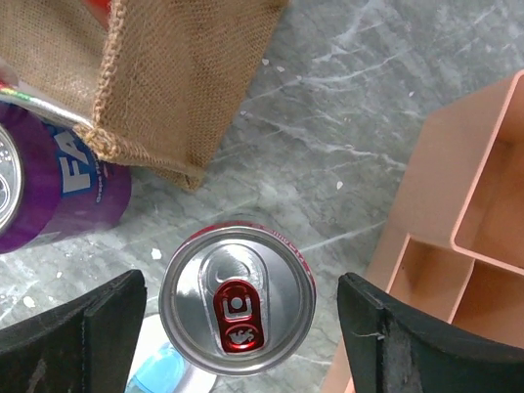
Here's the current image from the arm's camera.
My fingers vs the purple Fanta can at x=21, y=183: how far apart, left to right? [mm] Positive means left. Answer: +84
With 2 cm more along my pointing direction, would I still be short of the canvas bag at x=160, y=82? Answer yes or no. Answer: Yes.
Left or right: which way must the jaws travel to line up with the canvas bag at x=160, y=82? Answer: left
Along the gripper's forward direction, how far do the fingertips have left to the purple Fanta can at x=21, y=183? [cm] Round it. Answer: 2
